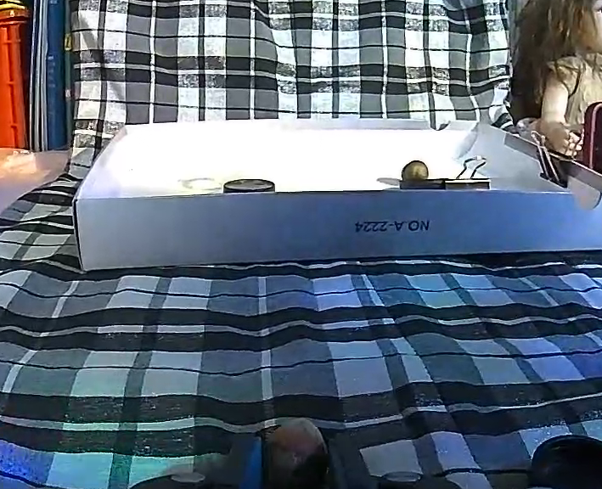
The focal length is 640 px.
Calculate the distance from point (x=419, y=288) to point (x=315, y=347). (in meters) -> ~0.074 m
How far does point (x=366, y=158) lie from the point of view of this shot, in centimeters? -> ~51.4 cm
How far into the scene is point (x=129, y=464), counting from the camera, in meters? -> ~0.172 m
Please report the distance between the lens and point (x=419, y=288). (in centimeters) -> ~28.7 cm
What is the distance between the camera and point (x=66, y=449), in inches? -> ~6.9 in
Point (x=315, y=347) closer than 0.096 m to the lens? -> No
